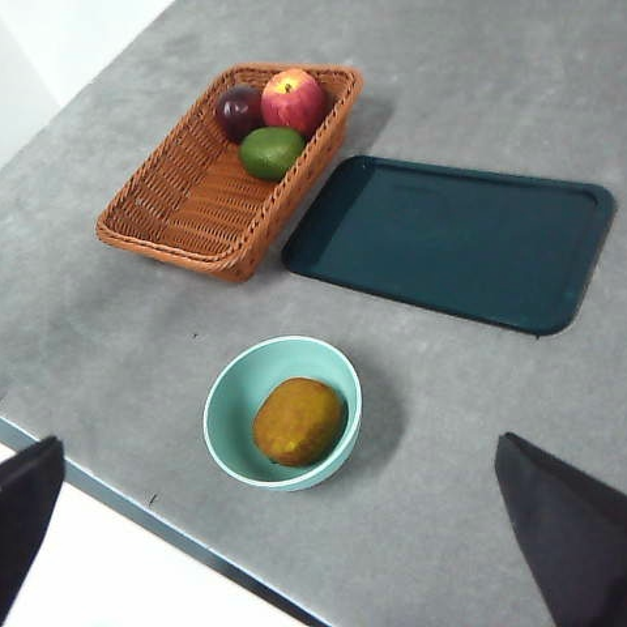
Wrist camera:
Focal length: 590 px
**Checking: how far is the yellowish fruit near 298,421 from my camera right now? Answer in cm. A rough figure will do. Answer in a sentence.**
In camera coordinates, the yellowish fruit near 298,421 has a depth of 43 centimetres.

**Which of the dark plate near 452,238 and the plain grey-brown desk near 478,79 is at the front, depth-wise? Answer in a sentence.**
The nearer to the camera, of the dark plate near 452,238 and the plain grey-brown desk near 478,79, is the dark plate.

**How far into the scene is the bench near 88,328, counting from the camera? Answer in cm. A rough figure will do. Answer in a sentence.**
The range from the camera to the bench near 88,328 is 61 centimetres.

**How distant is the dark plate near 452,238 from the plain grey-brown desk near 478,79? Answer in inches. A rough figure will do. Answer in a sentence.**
Measured in 3D, the distance from the plain grey-brown desk near 478,79 to the dark plate near 452,238 is 9 inches.

